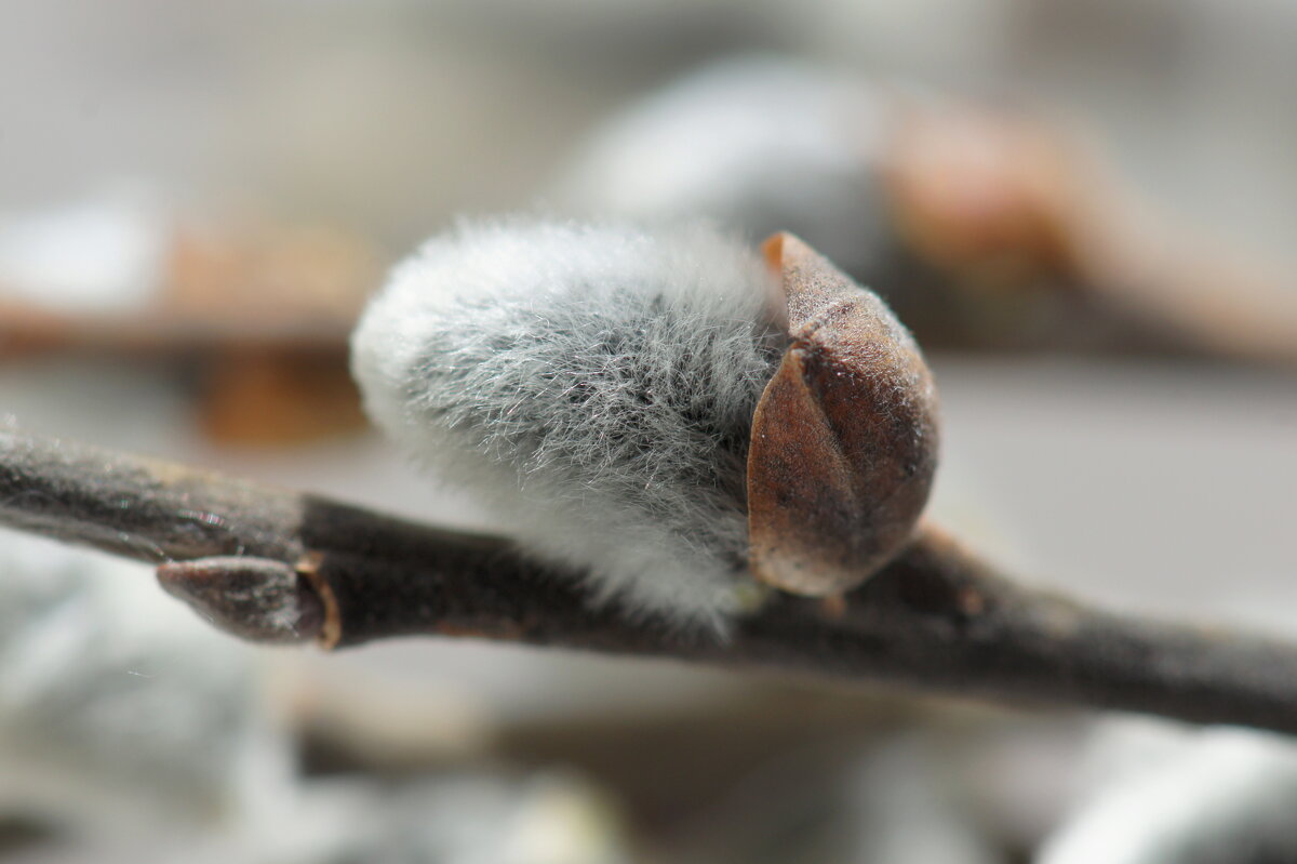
### need width of the fuzzy white catkin at x=585, y=396
0.4 inches

### Tell me the distance from the viewpoint to the fuzzy white catkin at x=585, y=396.
1.7 inches

### Distance of the pointed brown husk at x=838, y=434 from the lens?
1.6 inches

